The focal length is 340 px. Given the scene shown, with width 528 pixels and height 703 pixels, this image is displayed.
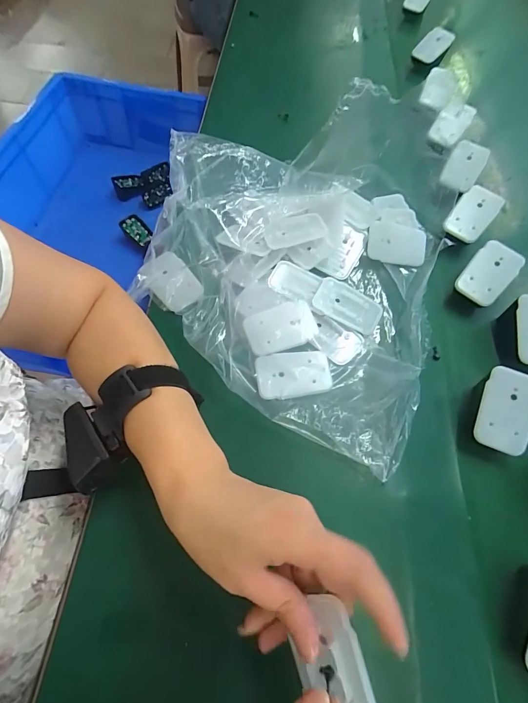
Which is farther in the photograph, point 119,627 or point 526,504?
point 526,504

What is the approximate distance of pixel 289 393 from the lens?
306 millimetres

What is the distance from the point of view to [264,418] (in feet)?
0.966

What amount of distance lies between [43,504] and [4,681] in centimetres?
12.7

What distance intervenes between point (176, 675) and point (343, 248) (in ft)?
1.273

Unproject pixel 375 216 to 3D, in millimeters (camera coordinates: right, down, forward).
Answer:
(125, -152, 380)

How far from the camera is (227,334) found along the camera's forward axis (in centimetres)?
32.8

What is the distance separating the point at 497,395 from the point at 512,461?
63mm

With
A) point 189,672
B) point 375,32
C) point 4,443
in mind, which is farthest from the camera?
point 375,32

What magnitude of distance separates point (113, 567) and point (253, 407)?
0.159m

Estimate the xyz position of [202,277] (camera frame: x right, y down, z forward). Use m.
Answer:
(-0.063, -0.076, 0.348)

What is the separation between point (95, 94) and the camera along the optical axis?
0.701m

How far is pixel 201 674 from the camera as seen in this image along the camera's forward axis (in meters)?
0.224

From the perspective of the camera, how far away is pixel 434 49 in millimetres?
538

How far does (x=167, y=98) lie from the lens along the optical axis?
0.681m

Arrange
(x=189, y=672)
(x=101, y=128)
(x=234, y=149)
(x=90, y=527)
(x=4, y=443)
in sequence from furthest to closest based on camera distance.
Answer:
(x=101, y=128) → (x=234, y=149) → (x=90, y=527) → (x=189, y=672) → (x=4, y=443)

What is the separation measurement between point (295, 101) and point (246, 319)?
661 mm

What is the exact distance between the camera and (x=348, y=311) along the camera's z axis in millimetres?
344

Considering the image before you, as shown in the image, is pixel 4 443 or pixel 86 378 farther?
pixel 86 378

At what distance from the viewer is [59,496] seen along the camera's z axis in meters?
0.298

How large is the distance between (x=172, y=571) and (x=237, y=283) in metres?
0.260

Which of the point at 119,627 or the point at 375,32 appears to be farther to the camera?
the point at 375,32

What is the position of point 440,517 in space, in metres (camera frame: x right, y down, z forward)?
(0.147, 0.138, 0.282)
